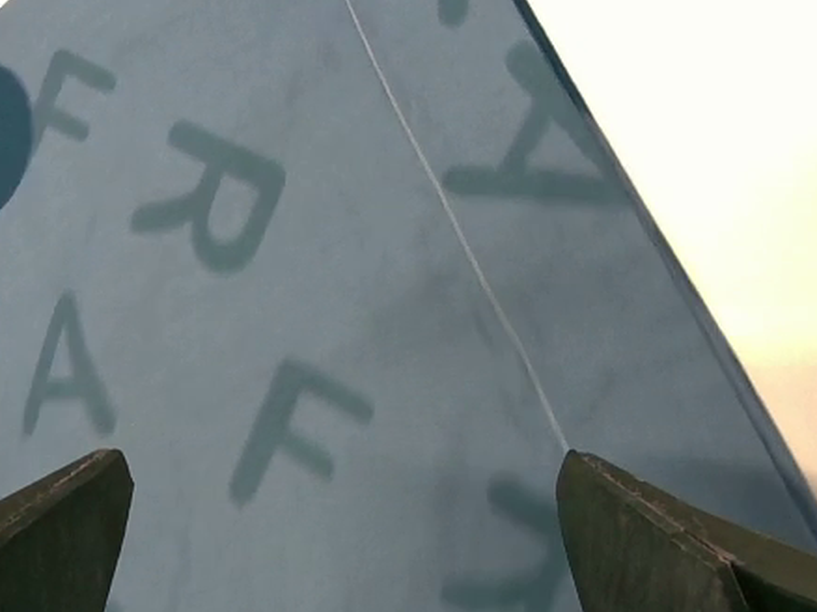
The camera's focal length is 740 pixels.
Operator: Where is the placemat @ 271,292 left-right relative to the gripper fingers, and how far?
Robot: 2.4 centimetres left
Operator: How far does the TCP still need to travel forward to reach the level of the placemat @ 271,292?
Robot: 10.7 centimetres
